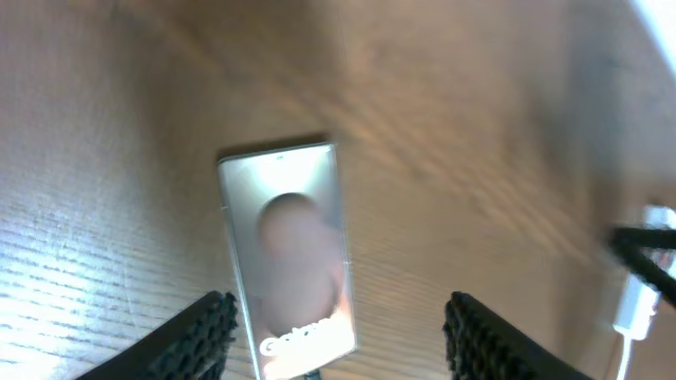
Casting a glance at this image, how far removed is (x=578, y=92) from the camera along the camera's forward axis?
40.3 cm

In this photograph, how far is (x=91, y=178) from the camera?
0.176 metres

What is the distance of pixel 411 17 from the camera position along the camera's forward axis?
0.877ft

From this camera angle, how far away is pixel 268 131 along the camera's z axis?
0.221 metres

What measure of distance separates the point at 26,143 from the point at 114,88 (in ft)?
0.153

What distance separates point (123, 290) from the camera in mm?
189

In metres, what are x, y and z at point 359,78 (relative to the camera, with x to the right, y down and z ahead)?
(0.014, -0.082, 0.250)

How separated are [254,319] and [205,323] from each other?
153mm

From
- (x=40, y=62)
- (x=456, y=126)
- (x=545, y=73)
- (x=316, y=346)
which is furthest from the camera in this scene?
(x=545, y=73)

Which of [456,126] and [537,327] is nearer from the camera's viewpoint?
[456,126]

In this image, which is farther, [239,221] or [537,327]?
[537,327]

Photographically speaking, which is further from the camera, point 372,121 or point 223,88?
point 372,121

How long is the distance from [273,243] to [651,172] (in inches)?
24.72

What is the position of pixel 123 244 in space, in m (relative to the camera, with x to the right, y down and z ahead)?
(-0.120, 0.030, 0.187)

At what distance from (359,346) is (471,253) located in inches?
5.65

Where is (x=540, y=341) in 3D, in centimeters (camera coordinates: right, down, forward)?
(25.0, 18.9, 42.5)

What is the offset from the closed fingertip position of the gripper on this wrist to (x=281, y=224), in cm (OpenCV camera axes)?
(-3.8, -1.2, 12.8)

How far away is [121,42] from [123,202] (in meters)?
0.084

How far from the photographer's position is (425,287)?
1.016 ft

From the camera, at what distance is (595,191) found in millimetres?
452

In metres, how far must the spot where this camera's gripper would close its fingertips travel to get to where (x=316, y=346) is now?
0.172

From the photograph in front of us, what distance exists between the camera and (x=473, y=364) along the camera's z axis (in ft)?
0.274

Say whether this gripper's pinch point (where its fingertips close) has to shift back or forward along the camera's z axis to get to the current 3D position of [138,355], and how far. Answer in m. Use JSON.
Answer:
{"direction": "back", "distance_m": 0.034}

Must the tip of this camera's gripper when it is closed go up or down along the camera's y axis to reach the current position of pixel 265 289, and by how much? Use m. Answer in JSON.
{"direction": "down", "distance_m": 0.033}

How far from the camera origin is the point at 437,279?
31.7 cm

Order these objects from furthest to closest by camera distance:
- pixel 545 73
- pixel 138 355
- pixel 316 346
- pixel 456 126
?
pixel 545 73, pixel 456 126, pixel 316 346, pixel 138 355

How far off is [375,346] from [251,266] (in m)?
0.137
